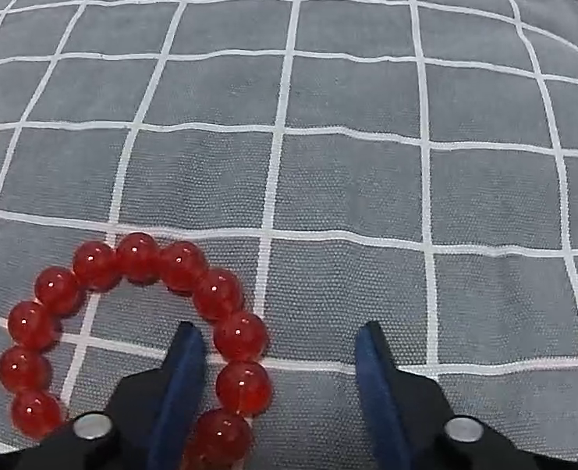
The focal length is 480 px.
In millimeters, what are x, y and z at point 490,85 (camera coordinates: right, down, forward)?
(75, -55, 162)

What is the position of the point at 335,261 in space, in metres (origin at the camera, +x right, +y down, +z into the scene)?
(0.013, 0.008, 0.134)

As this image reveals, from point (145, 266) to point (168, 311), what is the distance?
1.5 centimetres

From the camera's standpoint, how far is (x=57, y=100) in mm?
164

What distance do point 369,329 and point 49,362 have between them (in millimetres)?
87

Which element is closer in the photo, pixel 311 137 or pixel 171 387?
pixel 171 387

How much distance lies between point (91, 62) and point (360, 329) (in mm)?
145

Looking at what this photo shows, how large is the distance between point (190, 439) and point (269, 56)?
13.3 centimetres

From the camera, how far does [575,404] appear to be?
0.11m

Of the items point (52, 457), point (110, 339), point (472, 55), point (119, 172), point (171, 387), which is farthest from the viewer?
point (472, 55)

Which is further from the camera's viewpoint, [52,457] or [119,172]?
[119,172]

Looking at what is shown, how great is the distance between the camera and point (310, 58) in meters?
0.17

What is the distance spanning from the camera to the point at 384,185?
0.474 ft

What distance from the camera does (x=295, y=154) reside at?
0.490 ft

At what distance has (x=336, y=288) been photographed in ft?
0.43

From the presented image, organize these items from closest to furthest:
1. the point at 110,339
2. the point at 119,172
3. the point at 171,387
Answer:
the point at 171,387 < the point at 110,339 < the point at 119,172

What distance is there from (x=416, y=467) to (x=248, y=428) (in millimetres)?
48

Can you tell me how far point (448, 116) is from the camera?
0.511ft

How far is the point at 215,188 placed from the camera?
0.14 metres

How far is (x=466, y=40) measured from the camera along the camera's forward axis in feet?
0.57

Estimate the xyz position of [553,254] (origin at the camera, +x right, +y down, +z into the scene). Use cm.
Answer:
(8.2, 0.7, 13.3)

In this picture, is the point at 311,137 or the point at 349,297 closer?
the point at 349,297

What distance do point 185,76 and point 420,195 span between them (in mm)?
93
